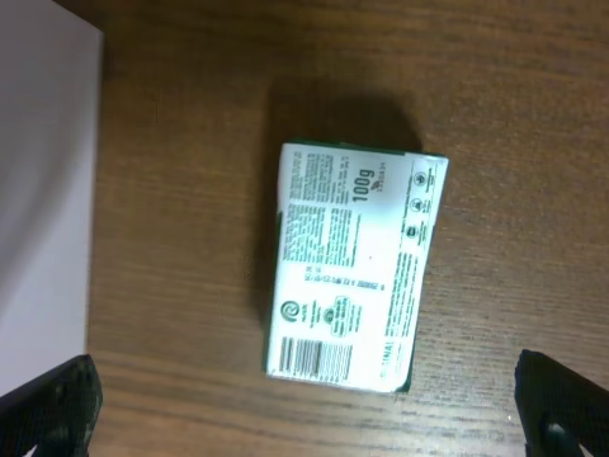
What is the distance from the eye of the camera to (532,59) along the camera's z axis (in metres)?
0.158

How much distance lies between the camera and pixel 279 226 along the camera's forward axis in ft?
0.472

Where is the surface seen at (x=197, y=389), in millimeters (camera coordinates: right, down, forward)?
(-48, 71, 182)

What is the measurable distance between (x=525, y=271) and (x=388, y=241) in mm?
72

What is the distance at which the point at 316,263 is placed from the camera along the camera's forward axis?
14.3 cm

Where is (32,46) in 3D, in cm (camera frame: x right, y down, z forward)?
(-7.9, -5.3, 11.6)

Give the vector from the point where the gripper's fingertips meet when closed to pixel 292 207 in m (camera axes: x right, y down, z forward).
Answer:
(-0.002, -0.042, 0.046)

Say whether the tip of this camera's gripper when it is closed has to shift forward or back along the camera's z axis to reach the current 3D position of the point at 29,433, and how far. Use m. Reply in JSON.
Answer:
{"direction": "back", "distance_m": 0.022}

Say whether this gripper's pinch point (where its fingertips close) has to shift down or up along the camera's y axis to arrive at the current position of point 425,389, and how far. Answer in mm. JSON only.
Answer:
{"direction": "down", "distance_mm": 36}

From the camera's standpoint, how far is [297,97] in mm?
159

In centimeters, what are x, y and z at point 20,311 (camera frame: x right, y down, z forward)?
(-8.8, 2.6, 12.6)

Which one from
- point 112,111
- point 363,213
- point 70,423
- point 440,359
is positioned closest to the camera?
point 70,423

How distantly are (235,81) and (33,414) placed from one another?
0.413 feet

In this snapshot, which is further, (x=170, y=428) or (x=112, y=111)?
(x=170, y=428)

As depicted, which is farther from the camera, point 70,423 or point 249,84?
point 249,84

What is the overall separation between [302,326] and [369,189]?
0.177 ft

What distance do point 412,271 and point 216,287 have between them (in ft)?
0.267

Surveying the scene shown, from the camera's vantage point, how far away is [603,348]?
17.9 centimetres

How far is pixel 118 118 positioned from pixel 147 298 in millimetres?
75

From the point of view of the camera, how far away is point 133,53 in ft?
0.512

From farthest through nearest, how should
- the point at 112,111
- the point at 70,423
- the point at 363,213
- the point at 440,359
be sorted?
the point at 440,359
the point at 112,111
the point at 363,213
the point at 70,423

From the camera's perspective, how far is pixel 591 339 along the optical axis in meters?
0.179

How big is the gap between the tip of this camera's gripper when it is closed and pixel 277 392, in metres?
0.096

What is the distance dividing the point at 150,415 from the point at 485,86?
19.9cm

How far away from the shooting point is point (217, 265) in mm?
172

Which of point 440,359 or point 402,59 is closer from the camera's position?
point 402,59

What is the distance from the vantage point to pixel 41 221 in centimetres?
13.0
